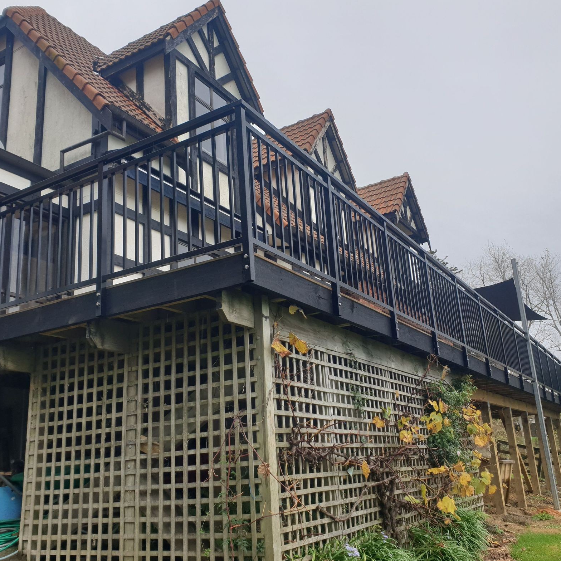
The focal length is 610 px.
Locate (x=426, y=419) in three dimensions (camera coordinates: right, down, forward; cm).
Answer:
(177, 168, 734)

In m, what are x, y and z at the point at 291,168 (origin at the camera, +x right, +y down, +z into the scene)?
(0.10, -1.03, 5.61)

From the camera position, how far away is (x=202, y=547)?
4.82 m

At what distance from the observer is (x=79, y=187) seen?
19.5 ft

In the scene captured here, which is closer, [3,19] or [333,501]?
[333,501]

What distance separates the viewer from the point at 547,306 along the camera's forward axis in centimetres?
3301

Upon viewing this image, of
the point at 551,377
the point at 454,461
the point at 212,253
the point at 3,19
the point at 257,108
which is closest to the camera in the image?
the point at 212,253

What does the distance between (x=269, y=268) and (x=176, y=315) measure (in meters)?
1.17

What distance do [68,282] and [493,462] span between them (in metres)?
8.11

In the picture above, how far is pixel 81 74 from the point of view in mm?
9233

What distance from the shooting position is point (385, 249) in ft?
24.2

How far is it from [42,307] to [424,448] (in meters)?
5.17

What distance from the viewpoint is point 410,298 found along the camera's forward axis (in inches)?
311

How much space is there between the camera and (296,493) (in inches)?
194

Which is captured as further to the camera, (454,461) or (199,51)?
(199,51)

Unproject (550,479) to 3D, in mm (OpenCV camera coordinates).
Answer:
(5417, 3996, 12169)

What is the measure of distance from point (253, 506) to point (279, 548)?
0.36 meters

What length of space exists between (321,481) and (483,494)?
8.14 metres

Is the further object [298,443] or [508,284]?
[508,284]

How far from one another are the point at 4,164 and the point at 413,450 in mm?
6704

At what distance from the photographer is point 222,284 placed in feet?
15.1

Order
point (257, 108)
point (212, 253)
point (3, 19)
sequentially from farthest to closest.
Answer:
point (257, 108) > point (3, 19) > point (212, 253)

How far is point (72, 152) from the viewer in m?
9.26
